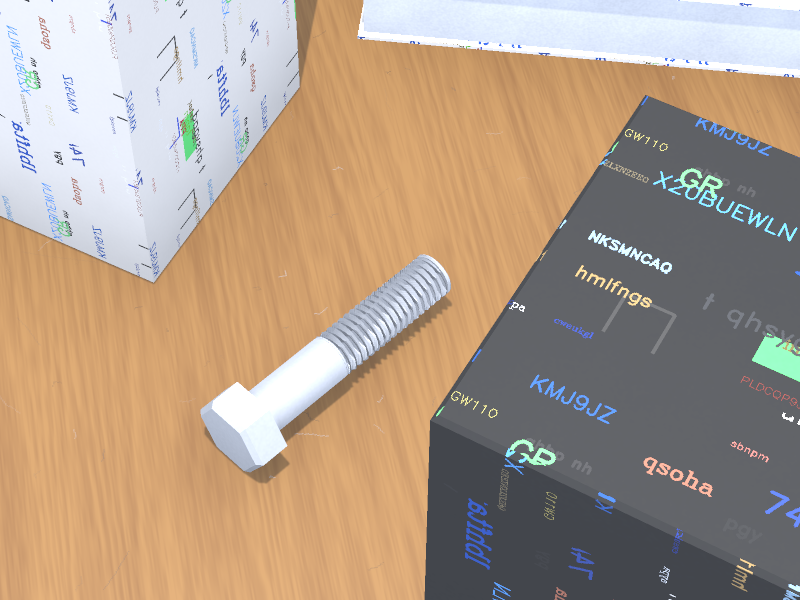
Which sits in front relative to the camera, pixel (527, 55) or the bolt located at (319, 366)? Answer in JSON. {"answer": "bolt located at (319, 366)"}
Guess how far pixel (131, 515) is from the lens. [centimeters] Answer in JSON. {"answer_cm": 45.0}
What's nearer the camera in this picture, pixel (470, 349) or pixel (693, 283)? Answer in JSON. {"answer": "pixel (693, 283)"}
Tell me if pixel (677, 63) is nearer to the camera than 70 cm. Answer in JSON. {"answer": true}
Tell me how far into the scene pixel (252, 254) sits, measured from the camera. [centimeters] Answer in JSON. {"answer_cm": 49.5}
